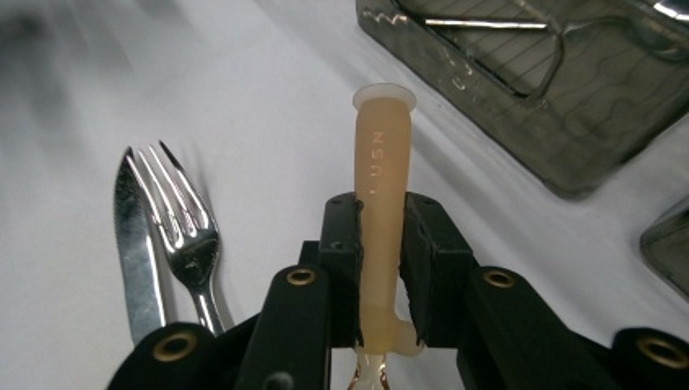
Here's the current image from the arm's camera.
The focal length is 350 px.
Question: From the camera's viewpoint, is point (69,116) closer in than point (86,312)? Yes or no?
Answer: no

Question: From the camera's viewpoint, is the fork at (186,236) closer in than point (101,135)? Yes or no?
Answer: yes

Question: From the camera's viewpoint, is point (52,101) closer in than point (444,291)? Yes or no?
Answer: no

Question: From the camera's viewpoint, is point (641,98) closer in than point (684,195)? Yes or no?
Answer: yes

Question: Using depth, how far is point (444,291) from the fork at (186,236)? Report lengths in inches. A rough figure will do. Leave out the unit.
Answer: 5

Question: Point (641,98) to point (101,135), how far? Report lengths in inches. A rough figure will do. Leave out the unit.
Answer: 9

